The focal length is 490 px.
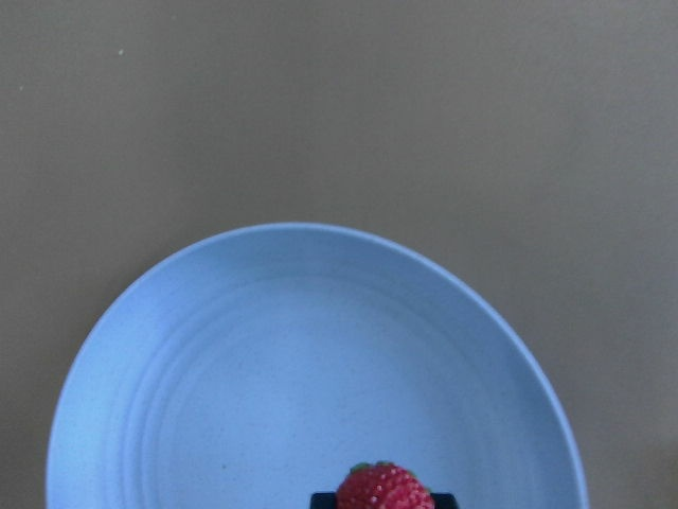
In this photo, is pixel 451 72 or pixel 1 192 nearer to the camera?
pixel 451 72

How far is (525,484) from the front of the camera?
0.642 feet

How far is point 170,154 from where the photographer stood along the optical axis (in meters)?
0.25

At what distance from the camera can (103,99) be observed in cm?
26.5

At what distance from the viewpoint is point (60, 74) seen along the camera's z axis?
272mm

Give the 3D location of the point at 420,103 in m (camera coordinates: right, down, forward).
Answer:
(0.037, -0.070, 0.229)

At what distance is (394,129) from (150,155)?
0.418 feet

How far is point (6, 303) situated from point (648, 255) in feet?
1.04

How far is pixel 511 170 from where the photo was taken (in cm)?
21.8

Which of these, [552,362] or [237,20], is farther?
[237,20]

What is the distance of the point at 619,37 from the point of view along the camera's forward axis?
21.3 centimetres

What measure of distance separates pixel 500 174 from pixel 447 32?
0.236 ft

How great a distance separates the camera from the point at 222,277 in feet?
0.75

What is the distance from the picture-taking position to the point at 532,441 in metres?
0.19

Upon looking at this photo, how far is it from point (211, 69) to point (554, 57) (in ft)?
0.54

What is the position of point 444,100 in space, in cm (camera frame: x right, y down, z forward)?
(4.8, -7.1, 22.6)

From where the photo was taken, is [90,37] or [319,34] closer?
[319,34]

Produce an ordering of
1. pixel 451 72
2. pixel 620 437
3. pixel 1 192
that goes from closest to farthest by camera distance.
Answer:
pixel 620 437, pixel 451 72, pixel 1 192

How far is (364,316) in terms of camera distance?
22.3cm

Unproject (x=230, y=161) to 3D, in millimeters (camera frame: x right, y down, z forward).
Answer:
(-55, -46, 247)

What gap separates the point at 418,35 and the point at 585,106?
0.268 feet

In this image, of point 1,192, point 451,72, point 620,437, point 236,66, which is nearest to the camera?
point 620,437

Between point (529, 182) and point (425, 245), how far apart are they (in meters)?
0.05
